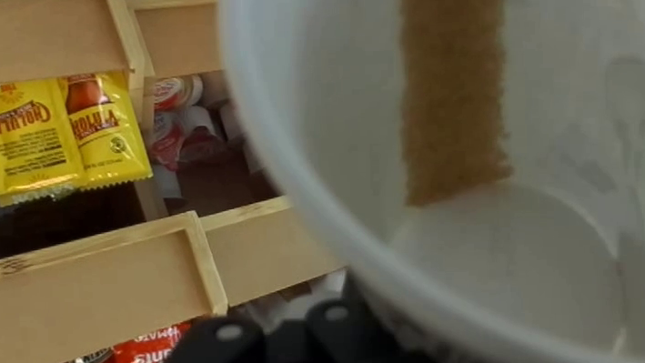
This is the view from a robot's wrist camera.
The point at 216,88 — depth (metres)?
Somewhere near 0.462 metres.
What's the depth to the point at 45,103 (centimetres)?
34.1 centimetres, roughly.
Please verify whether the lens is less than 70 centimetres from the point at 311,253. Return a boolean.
true
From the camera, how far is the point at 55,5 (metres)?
Somewhere near 0.346 metres.
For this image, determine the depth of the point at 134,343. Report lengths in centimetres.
32.2 centimetres from the camera.
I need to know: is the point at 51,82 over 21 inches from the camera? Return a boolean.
false
